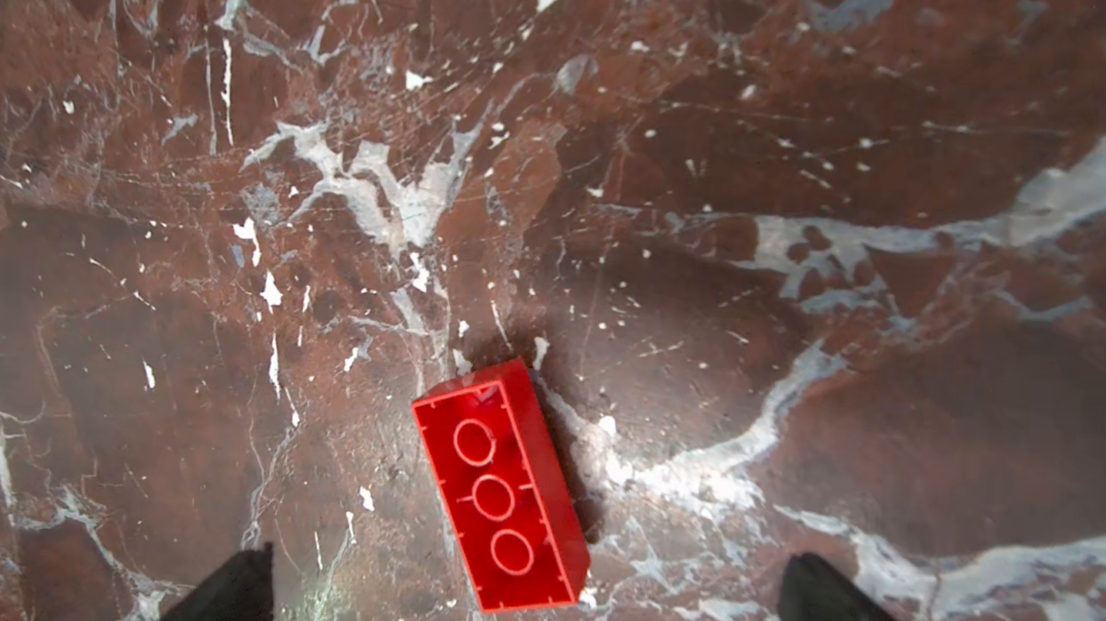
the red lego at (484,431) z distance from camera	157 mm
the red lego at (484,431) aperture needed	36 mm
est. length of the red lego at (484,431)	66 mm
